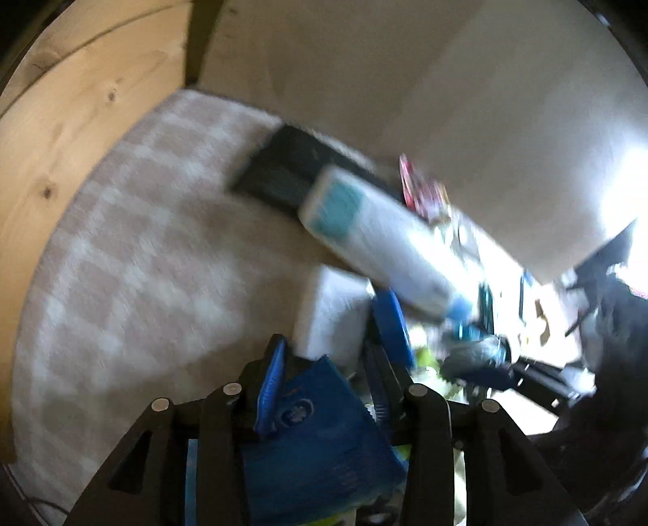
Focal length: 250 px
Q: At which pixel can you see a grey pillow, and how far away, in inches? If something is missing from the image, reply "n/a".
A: n/a
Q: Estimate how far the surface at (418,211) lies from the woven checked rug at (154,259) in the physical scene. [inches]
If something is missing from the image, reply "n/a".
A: 7.2 in.
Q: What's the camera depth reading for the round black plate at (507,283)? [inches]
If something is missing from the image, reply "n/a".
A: n/a
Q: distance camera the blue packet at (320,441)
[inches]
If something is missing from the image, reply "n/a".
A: 2.9 in.
